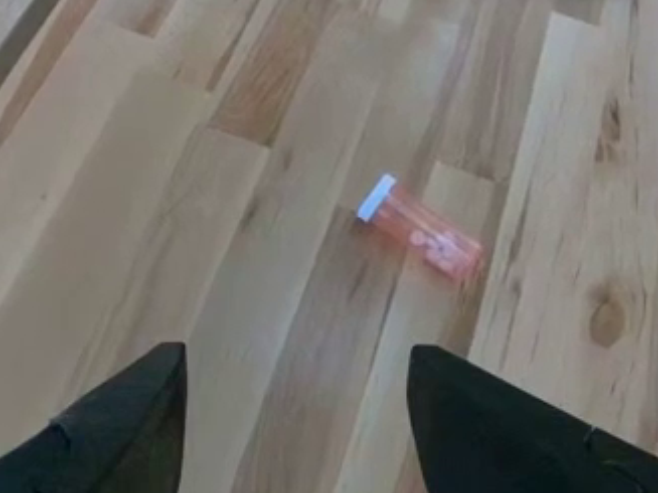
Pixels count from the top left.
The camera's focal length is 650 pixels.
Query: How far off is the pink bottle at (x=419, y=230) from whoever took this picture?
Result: 34.7 cm from the camera.
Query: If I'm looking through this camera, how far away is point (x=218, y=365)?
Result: I'd estimate 30.1 cm.
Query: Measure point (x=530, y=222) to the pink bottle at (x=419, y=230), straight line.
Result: Roughly 6.7 cm.
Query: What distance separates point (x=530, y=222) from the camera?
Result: It's 37.0 cm away.
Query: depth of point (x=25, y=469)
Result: Around 6.0 cm.
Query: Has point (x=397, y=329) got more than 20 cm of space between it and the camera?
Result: yes
